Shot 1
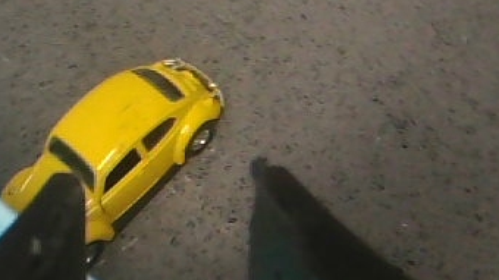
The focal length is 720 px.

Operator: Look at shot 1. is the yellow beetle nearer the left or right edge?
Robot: left
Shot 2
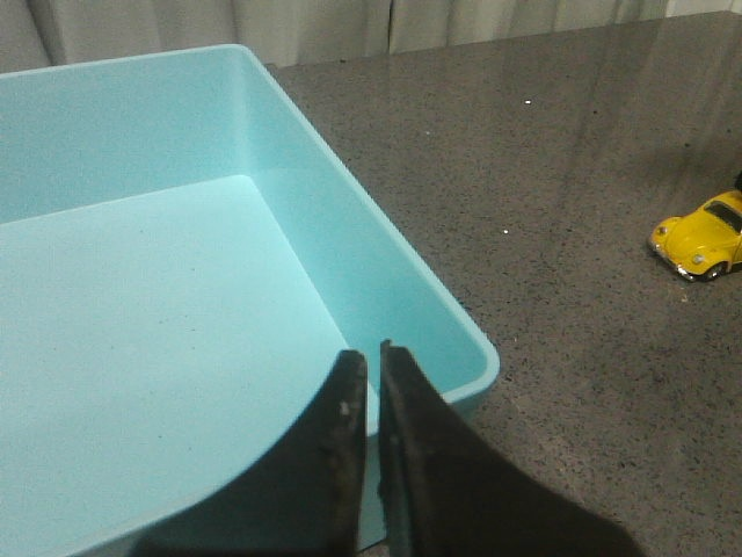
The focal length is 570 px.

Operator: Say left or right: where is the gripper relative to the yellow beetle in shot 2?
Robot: left
